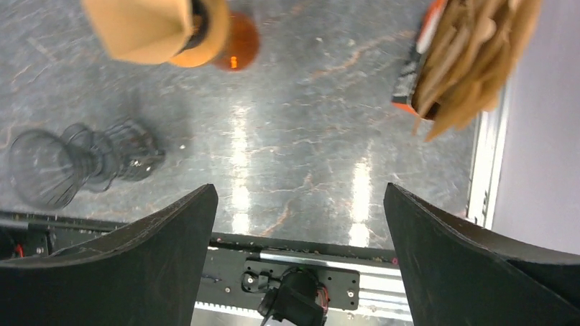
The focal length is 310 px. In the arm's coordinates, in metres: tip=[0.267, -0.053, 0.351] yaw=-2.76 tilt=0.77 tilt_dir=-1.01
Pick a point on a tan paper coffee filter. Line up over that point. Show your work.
Tan paper coffee filter: pixel (138, 11)
Where the gripper would land: (338, 136)
Gap right in the image: about -0.197 m
Gap up in the image: about 0.143 m
Image right, in the arm's axes = (cos(yaw), sin(yaw)) = (cos(-2.76), sin(-2.76)) = (-0.928, -0.372)
Image up, in the arm's axes = (-sin(yaw), cos(yaw)) = (0.372, -0.928)
Move = gap right * image right + gap up * image up = -0.197 * (-0.928, -0.372) + 0.143 * (0.372, -0.928) = (0.236, -0.059) m
New position = tip + move = (0.267, -0.053) + (0.236, -0.059) = (0.503, -0.112) m
Distance to move = sqrt(0.236^2 + (-0.059)^2) = 0.243 m
Lined up before the move (within 0.02 m)? 0.243 >= 0.02, so no
